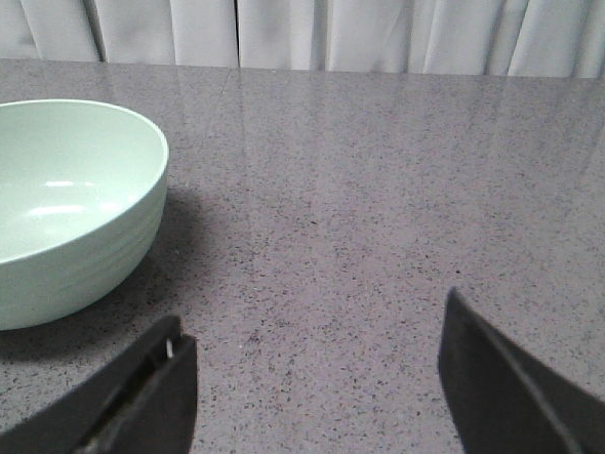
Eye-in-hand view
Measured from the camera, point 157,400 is 9.3cm away.
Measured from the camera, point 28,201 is 41.5cm away.
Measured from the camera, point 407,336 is 34.7cm away.
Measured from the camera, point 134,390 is 8.5cm away.
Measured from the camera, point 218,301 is 36.8cm away.
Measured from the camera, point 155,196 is 31.9cm away.
